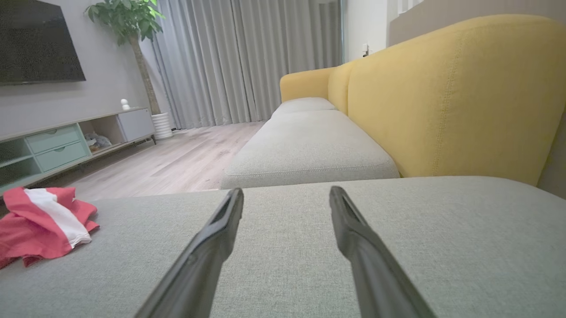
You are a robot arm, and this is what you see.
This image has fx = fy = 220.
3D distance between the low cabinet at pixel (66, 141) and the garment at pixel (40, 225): 208 cm
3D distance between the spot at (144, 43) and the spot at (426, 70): 400 cm
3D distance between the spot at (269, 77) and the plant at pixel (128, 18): 189 cm
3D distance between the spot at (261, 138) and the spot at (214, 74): 305 cm
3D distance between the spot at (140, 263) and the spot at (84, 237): 15 cm
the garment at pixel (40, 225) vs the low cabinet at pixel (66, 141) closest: the garment
